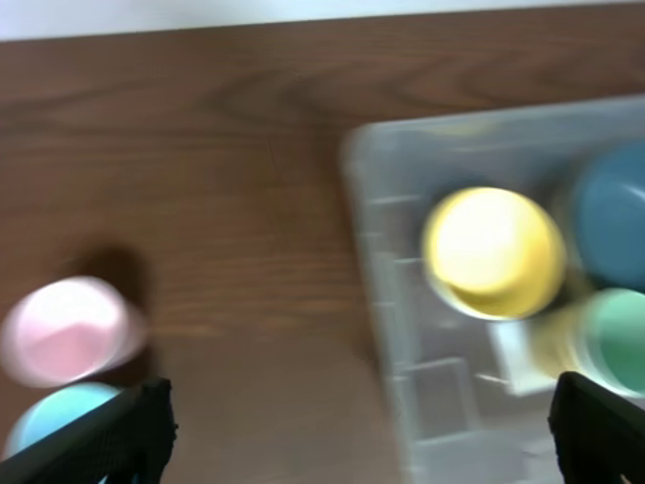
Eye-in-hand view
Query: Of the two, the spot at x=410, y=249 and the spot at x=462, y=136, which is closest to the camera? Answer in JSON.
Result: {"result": "spot at x=462, y=136"}
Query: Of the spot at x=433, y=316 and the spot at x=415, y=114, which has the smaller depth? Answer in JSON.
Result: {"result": "spot at x=433, y=316"}
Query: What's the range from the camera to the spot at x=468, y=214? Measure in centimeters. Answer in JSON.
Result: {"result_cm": 40.9}
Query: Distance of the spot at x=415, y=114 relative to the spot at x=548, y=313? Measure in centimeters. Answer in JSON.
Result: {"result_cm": 26.2}
